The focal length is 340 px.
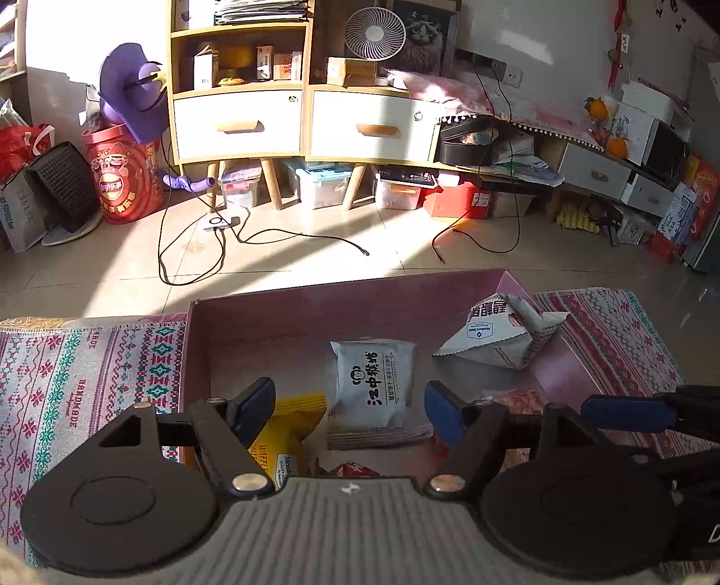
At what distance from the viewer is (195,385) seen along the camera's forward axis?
0.176 m

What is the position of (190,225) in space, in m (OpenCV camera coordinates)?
(-0.489, -0.255, 0.928)

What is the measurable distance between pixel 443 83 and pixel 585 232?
95.8 centimetres

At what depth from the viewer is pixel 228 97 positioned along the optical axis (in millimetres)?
722

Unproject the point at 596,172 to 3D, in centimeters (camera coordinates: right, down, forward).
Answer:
(100.1, -55.2, 100.4)

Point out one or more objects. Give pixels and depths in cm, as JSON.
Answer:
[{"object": "yellow waffle packet", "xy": [288, 432], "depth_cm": 15.0}, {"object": "white crumpled pouch", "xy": [499, 337], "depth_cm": 20.3}, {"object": "red drum", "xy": [122, 180], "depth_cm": 83.1}, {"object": "pink shallow box", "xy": [252, 315], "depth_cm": 22.2}, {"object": "patterned cloth", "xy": [90, 383], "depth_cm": 18.9}]

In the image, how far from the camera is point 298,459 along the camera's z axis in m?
0.141

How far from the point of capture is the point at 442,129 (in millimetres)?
880

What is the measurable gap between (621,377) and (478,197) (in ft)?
3.129

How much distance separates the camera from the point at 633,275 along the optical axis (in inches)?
41.86

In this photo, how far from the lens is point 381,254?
2.977ft

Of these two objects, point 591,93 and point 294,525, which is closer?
point 294,525

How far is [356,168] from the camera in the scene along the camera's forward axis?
974 millimetres

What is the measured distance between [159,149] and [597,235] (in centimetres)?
187.2

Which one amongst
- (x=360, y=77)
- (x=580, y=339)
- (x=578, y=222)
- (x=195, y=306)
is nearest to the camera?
(x=195, y=306)

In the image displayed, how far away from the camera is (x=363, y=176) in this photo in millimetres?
1012

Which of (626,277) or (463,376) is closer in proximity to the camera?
(463,376)

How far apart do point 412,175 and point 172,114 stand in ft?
2.481
